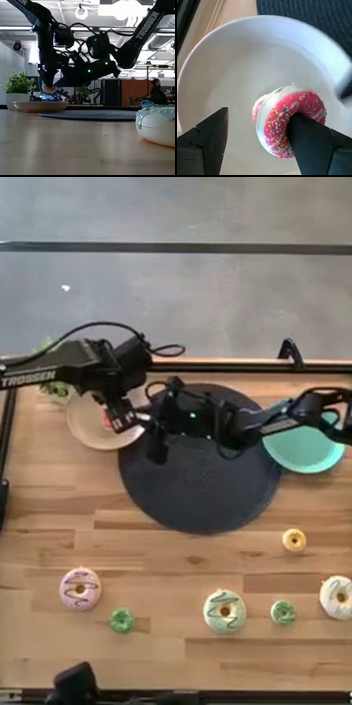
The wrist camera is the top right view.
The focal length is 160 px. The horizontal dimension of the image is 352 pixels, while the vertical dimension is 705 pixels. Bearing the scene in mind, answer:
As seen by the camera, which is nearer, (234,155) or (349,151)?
(349,151)

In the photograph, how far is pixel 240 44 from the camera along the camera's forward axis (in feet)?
0.535

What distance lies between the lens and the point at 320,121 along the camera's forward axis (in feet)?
0.327

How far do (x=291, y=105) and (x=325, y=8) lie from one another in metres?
0.131

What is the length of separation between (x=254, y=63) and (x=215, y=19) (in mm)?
72

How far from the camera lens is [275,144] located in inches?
3.61

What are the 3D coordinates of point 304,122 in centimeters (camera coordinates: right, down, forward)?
(2.0, 1.8, 8.4)

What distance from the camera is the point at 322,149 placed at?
67 millimetres

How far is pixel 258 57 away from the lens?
0.171m

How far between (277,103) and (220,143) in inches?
1.49

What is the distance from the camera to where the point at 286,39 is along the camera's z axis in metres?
0.156

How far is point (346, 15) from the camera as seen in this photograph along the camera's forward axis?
0.549 ft

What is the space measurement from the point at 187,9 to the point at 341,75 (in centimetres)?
17.8

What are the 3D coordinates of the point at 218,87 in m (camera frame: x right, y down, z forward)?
(-0.055, 0.000, 0.181)

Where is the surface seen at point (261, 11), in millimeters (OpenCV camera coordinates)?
(-4, -84, 175)

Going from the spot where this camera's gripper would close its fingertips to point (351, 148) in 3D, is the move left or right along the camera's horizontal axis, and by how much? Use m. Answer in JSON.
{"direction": "right", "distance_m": 0.035}

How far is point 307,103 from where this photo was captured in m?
0.091

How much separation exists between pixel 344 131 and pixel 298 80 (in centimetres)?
6.6

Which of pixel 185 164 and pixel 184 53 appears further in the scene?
pixel 184 53

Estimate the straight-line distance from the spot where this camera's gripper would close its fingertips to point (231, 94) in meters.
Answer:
0.083

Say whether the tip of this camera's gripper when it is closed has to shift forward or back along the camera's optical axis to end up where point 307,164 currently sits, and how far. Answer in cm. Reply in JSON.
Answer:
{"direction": "back", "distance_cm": 3.0}

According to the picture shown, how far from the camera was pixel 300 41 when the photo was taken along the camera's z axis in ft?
0.500

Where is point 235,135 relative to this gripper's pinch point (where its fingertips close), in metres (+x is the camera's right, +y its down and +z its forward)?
(-0.032, 0.038, 0.077)

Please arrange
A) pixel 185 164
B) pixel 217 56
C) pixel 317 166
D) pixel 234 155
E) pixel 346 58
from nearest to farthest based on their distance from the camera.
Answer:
pixel 185 164 → pixel 317 166 → pixel 346 58 → pixel 217 56 → pixel 234 155

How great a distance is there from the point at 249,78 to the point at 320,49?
3.01 inches

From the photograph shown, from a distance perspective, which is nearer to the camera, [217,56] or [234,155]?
[217,56]

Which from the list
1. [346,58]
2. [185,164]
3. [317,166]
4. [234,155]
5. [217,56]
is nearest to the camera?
[185,164]
